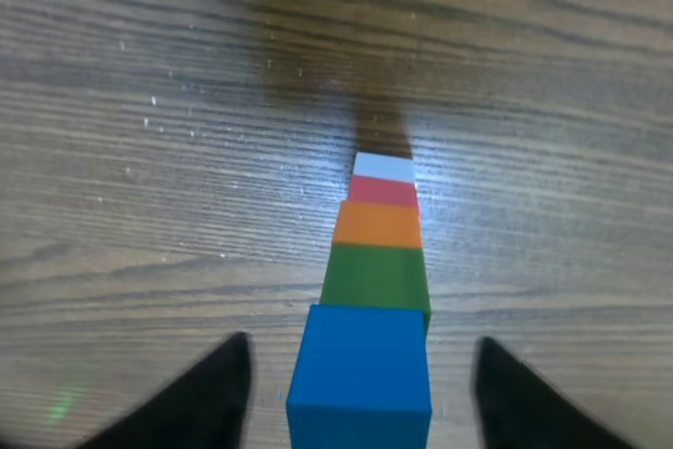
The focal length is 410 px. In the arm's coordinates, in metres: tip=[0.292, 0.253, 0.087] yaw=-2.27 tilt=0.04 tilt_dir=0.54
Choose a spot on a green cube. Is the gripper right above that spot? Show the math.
Green cube: pixel (377, 278)
Spot straight below the gripper: (373, 191)
Gap right in the picture ≈ 0.003 m
Gap up in the picture ≈ 0.015 m (as if seen from straight overhead; perspective puts the point's pixel below the landing spot)
Picture right, in the arm's axes = (cos(yaw), sin(yaw)) = (cos(-2.27), sin(-2.27)) = (-0.644, -0.765)
Picture up, in the arm's axes = (-sin(yaw), cos(yaw)) = (0.765, -0.644)
Move = gap right × picture right + gap up × picture up = 0.003 × (-0.644, -0.765) + 0.015 × (0.765, -0.644) = (0.010, -0.012) m
Target = tip + move = (0.292, 0.253) + (0.010, -0.012) = (0.302, 0.241) m
Length of the move = √(0.010² + (-0.012)²) = 0.016 m
Lined up (within 0.02 m)? 0.016 < 0.02, so yes
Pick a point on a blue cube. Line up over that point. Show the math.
Blue cube: pixel (359, 388)
Spot straight below the gripper: (373, 191)
Gap right in the picture ≈ 0.002 m
Gap up in the picture ≈ 0.012 m (as if seen from straight overhead; perspective puts the point's pixel below the landing spot)
Picture right, in the arm's axes = (cos(yaw), sin(yaw)) = (cos(-2.27), sin(-2.27)) = (-0.644, -0.765)
Picture up, in the arm's axes = (-sin(yaw), cos(yaw)) = (0.765, -0.644)
Move = gap right × picture right + gap up × picture up = 0.002 × (-0.644, -0.765) + 0.012 × (0.765, -0.644) = (0.008, -0.009) m
Target = tip + move = (0.292, 0.253) + (0.008, -0.009) = (0.300, 0.244) m
Length of the move = √(0.008² + (-0.009)²) = 0.012 m
Already lined up (within 0.02 m)? 0.012 < 0.02, so yes
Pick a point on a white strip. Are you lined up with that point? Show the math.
White strip: pixel (384, 167)
Spot straight below the gripper: (373, 191)
Gap right in the picture ≈ 0.005 m
Gap up in the picture ≈ 0.017 m
Picture right, in the arm's axes = (cos(yaw), sin(yaw)) = (cos(-2.27), sin(-2.27)) = (-0.644, -0.765)
Picture up, in the arm's axes = (-sin(yaw), cos(yaw)) = (0.765, -0.644)
Move = gap right × picture right + gap up × picture up = 0.005 × (-0.644, -0.765) + 0.017 × (0.765, -0.644) = (0.010, -0.015) m
Target = tip + move = (0.292, 0.253) + (0.010, -0.015) = (0.302, 0.238) m
Length of the move = √(0.010² + (-0.015)²) = 0.018 m
Lined up (within 0.02 m)? 0.018 < 0.02, so yes
